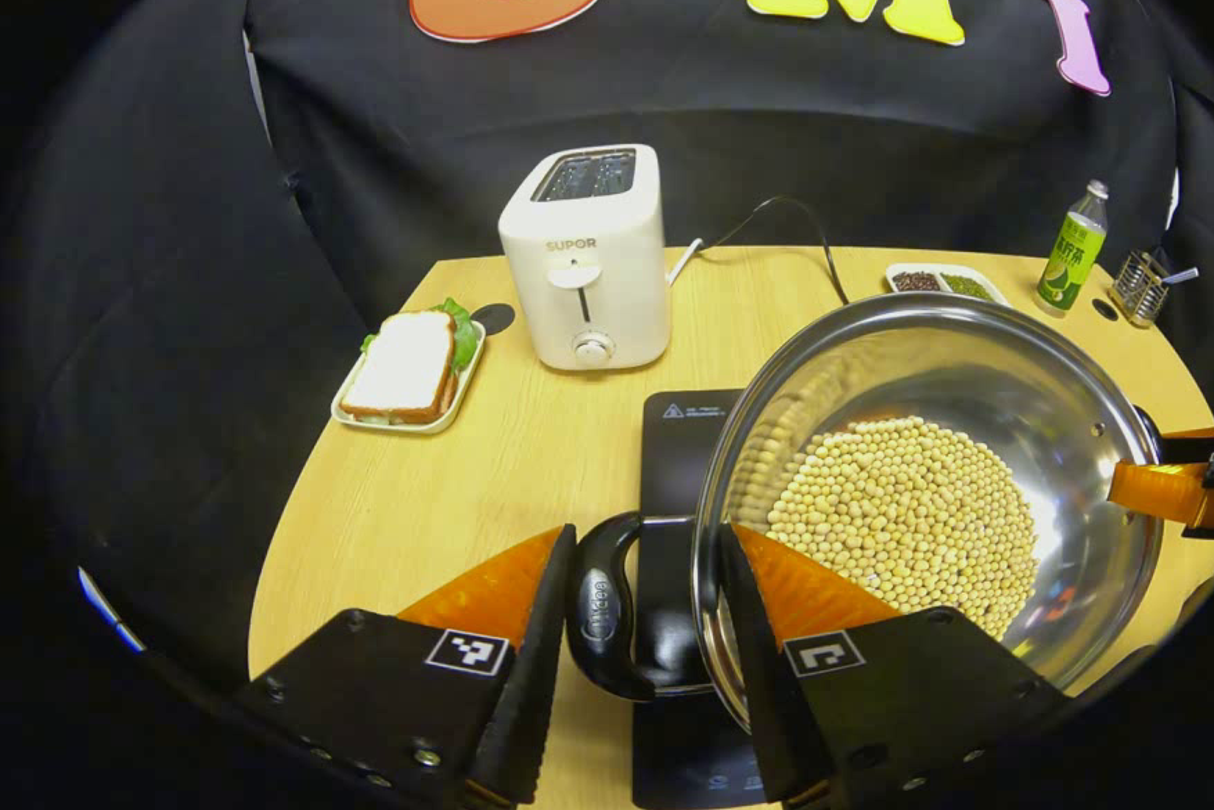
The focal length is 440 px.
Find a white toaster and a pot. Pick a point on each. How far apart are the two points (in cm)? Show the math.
White toaster: at (582, 223), depth ≈ 26.9 cm
Pot: at (932, 355), depth ≈ 20.2 cm
Difference in the image plane ≈ 21.4 cm
Depth difference = 26.9 - 20.2 = 6.7 cm
Total distance = √(difference in the image plane² + depth difference²) = √(21.4² + 6.7²) = 22.4 cm
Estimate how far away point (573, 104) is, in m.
0.456
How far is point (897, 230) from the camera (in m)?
0.575
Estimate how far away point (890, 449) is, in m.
0.201
